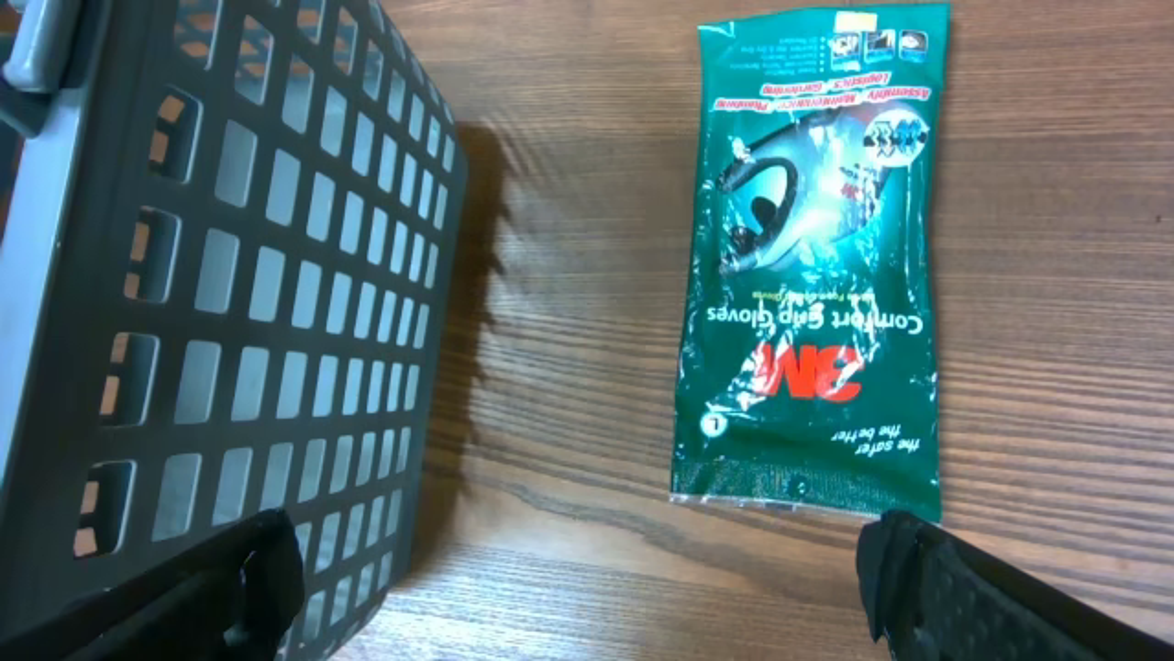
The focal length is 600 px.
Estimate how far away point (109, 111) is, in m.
0.147
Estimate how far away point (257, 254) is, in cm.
20.9
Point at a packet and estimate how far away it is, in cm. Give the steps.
Position in the image: (809, 360)
Edges: (691, 259), (926, 263)
Size in the image = √((926 - 691)² + (263 - 259)²) = 235 px
True size ≈ 12.8 cm
Depth = focal length · true size / size in the image = 600 · 12.8 / 235 = 32.7 cm
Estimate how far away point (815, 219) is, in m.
0.339
